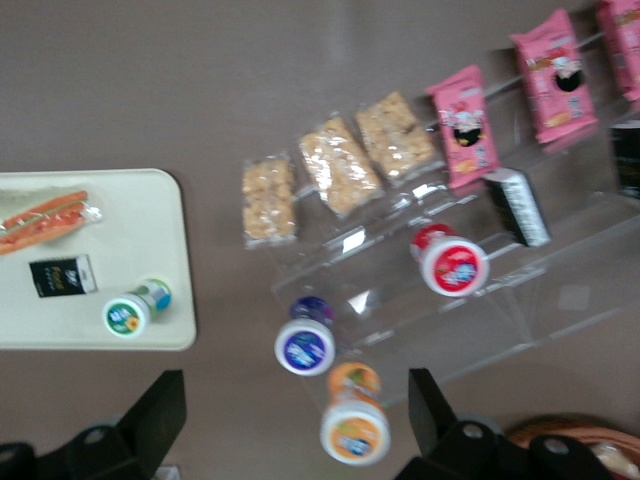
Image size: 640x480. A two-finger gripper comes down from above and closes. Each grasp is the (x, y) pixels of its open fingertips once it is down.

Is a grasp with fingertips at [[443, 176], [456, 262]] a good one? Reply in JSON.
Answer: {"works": false, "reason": "finger_hits_object"}

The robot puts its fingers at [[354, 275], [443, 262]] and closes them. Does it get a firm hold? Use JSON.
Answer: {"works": false, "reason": "finger_hits_object"}

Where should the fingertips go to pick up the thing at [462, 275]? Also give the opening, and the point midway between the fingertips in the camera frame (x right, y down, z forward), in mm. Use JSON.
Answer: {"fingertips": [[416, 283], [478, 233]], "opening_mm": 77, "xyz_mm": [120, 18, 378]}

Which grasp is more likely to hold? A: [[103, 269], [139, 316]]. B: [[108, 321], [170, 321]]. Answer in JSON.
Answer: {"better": "B", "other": "finger_hits_object"}

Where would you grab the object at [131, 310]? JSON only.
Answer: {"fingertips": [[117, 286], [155, 330]]}

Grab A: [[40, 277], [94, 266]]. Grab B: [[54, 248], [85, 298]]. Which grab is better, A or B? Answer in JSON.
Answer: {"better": "A", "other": "blocked"}

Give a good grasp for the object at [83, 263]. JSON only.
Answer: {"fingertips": [[42, 252], [87, 297]]}

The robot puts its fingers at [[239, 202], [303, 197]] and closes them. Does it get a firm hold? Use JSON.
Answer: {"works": true}

